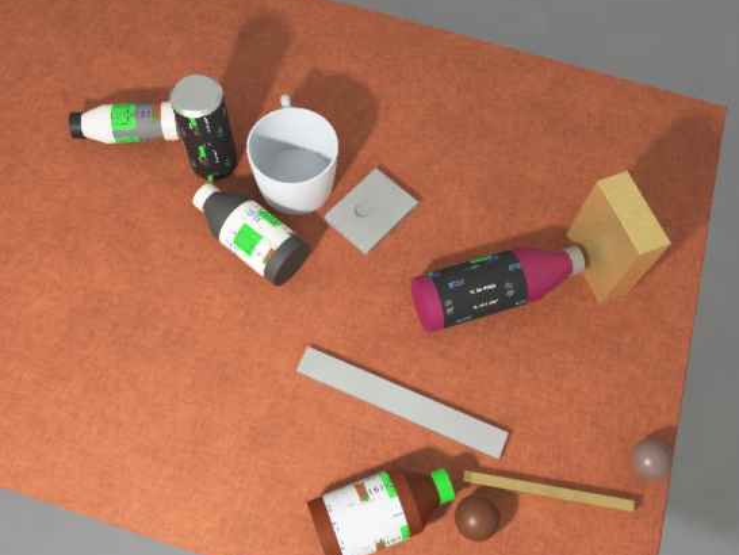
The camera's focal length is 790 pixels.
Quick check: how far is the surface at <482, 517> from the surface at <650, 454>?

17.6 cm.

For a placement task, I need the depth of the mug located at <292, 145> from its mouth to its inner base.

7.1 cm.

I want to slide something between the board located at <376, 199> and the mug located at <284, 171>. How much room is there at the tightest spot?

1.4 cm.

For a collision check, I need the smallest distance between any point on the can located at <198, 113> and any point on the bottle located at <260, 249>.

2.0 cm.

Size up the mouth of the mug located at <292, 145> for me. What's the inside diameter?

9.2 cm.

